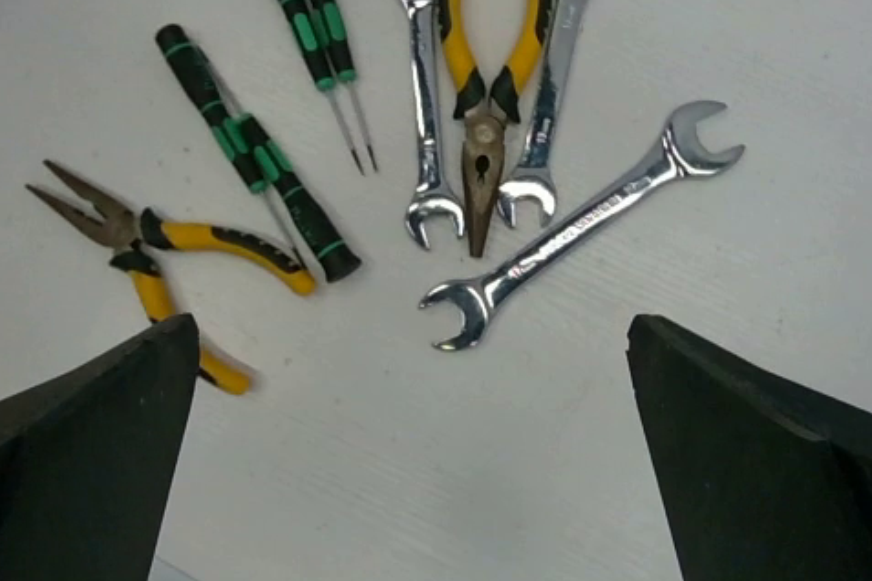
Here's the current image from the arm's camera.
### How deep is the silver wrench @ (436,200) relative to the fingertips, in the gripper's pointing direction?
164 millimetres.

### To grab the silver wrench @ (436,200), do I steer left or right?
Right.

